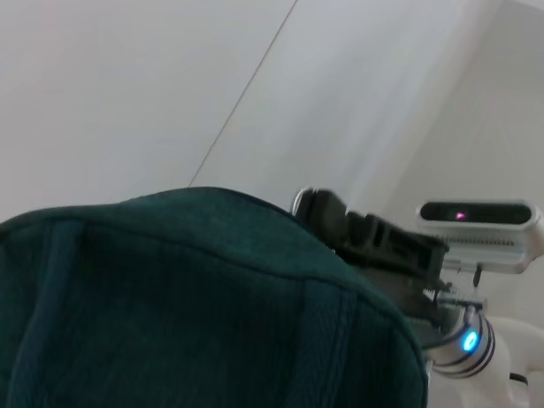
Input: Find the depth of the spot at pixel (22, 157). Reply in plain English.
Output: The spot at pixel (22, 157) lies at roughly 45.1cm from the camera.
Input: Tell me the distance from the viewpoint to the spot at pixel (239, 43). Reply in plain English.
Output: The distance between the lens and the spot at pixel (239, 43) is 63.5cm.
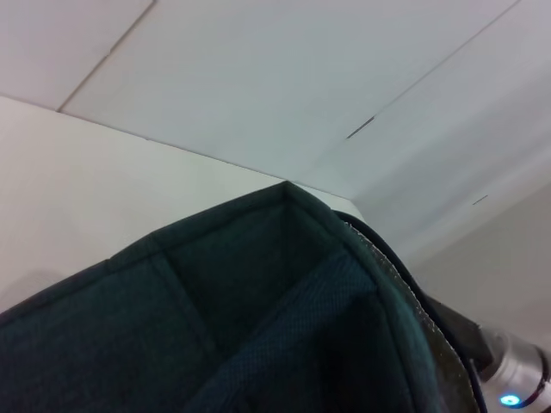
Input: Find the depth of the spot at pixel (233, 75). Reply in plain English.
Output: The spot at pixel (233, 75) lies at roughly 49.1cm from the camera.
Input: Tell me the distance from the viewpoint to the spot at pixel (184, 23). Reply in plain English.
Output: The distance between the lens and the spot at pixel (184, 23) is 41.1cm.
